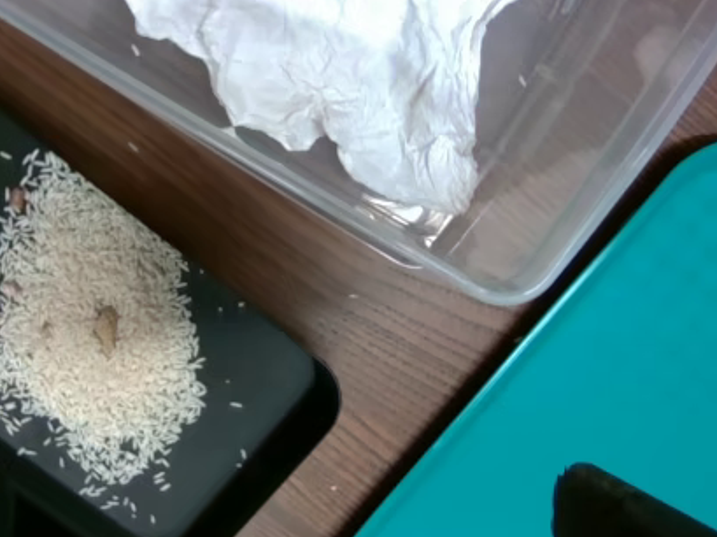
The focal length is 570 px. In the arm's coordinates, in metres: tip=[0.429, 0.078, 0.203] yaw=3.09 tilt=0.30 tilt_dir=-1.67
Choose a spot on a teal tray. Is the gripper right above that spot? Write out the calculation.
Teal tray: pixel (672, 379)
Going straight down, the gripper lands at: (279, 288)
Offset right in the image ≈ 0.216 m
Offset up in the image ≈ -0.048 m
Image right, in the arm's axes = (cos(yaw), sin(yaw)) = (cos(3.09), sin(3.09)) = (-0.999, 0.052)
Image up, in the arm's axes = (-sin(yaw), cos(yaw)) = (-0.052, -0.999)
Move = offset right · image right + offset up · image up = 0.216 · (-0.999, 0.052) + (-0.048) · (-0.052, -0.999) = (-0.213, 0.059) m
New position = tip + move = (0.429, 0.078) + (-0.213, 0.059) = (0.216, 0.137) m
Length of the move = √((-0.213)² + 0.059²) = 0.221 m
Lined up (within 0.02 m)? 0.221 ≥ 0.02, so no
